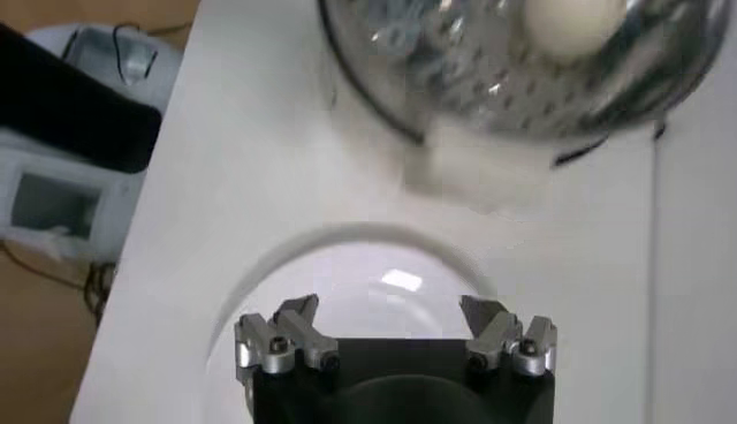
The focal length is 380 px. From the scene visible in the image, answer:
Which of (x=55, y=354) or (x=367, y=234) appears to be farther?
(x=55, y=354)

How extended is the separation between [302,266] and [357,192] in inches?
3.61

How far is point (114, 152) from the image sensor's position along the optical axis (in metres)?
0.782

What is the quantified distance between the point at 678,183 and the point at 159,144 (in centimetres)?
56.7

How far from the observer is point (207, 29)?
39.2 cm

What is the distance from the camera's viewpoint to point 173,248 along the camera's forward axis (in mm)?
357

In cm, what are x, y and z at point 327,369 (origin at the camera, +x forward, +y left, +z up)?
(14.5, 1.7, -6.0)

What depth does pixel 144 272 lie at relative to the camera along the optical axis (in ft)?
1.151

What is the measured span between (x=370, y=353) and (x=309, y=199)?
0.242 meters

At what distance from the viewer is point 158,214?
1.180 feet

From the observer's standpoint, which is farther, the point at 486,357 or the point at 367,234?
the point at 367,234

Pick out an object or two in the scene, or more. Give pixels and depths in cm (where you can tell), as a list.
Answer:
- plate (347, 271): 36.9 cm
- steamer (507, 80)

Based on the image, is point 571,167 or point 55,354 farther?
point 55,354

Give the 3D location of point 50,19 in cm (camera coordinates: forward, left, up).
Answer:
(103.5, 89.1, 53.6)

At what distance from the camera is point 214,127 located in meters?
0.378

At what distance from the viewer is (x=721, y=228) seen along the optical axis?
40.7 centimetres

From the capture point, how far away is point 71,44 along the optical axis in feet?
2.925

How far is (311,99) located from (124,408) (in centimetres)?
33.8
